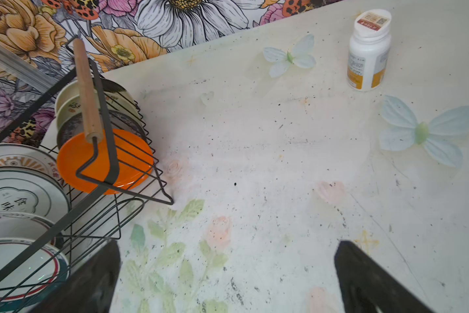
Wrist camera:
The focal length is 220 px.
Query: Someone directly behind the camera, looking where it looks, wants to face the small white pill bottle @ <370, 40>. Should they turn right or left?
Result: right
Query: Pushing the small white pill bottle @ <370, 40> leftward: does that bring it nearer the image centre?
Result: yes
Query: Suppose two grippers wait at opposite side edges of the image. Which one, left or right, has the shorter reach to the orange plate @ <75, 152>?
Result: left
